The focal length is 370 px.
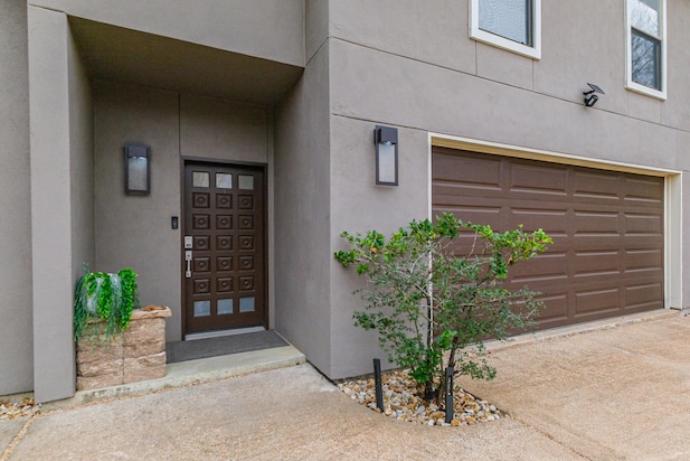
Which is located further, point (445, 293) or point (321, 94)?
point (321, 94)

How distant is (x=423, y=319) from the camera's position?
3334mm

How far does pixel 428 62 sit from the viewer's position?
11.4 ft

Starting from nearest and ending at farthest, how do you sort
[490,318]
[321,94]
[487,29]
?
[490,318] < [321,94] < [487,29]

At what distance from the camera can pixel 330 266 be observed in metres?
3.06

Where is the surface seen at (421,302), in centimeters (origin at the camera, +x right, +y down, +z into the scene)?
(67, 64, 324)

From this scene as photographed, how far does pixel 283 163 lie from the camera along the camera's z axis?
162 inches

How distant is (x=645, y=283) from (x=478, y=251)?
3394 millimetres

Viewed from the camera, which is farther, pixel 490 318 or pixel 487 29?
pixel 487 29

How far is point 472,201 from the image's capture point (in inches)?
157

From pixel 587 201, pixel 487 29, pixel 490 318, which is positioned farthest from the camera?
pixel 587 201

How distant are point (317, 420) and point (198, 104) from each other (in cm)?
337

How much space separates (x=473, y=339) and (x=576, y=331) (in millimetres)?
2808

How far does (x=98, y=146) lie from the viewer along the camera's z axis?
11.8 ft

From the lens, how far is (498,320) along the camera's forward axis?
2501mm

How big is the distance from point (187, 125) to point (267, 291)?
6.72ft

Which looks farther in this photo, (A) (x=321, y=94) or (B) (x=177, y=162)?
(B) (x=177, y=162)

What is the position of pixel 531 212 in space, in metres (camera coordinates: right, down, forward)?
(2.23, -0.22, 4.38)

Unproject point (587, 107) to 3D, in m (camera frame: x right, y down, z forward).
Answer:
(3.02, -1.53, 4.56)

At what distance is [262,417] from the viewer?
254 cm

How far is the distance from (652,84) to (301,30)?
523 centimetres

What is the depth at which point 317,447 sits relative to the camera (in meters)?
2.20

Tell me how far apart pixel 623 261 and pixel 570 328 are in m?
1.49
